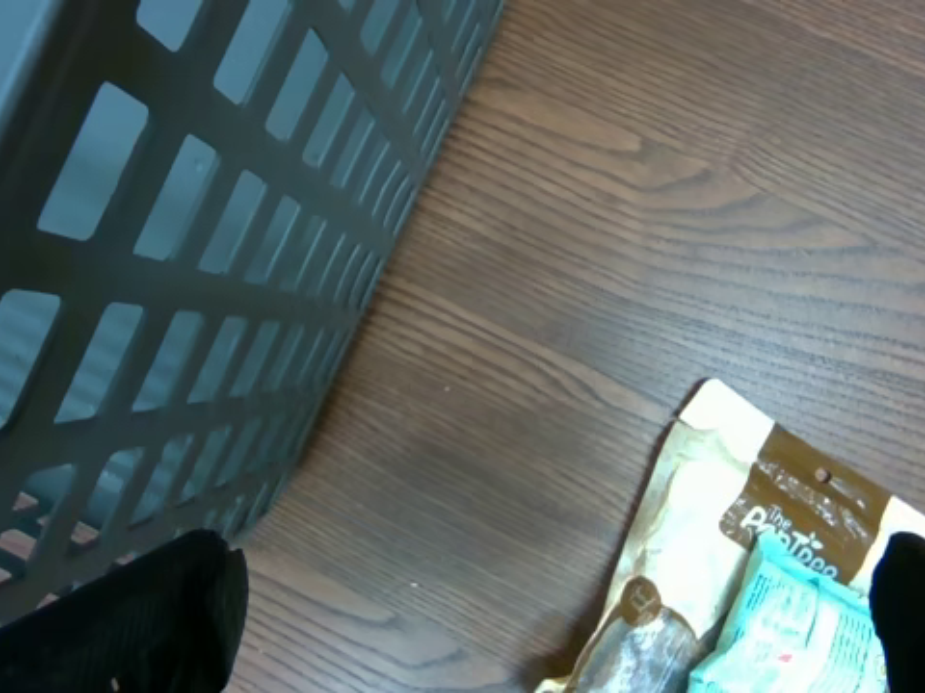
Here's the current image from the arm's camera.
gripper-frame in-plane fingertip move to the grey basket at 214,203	7.7 centimetres to the left, 3.8 centimetres up
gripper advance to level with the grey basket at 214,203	7.9 centimetres
